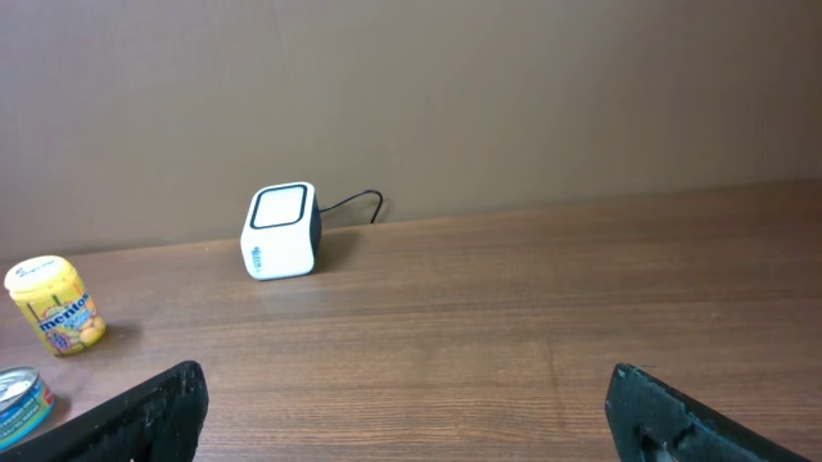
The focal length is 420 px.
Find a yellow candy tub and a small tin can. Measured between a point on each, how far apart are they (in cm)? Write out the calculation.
Yellow candy tub: pixel (55, 306), depth: about 42.6 cm
Small tin can: pixel (23, 401), depth: about 34.8 cm
Gap in the image plane: about 7.7 cm
Depth gap = 42.6 - 34.8 = 7.8 cm
Straight-line distance = sqrt(gap in the image plane^2 + depth gap^2) = sqrt(7.7^2 + 7.8^2) = 11.0 cm
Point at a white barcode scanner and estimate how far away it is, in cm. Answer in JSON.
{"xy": [280, 231], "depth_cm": 51.6}
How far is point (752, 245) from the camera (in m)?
0.446
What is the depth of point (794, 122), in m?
0.544
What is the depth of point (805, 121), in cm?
54.2
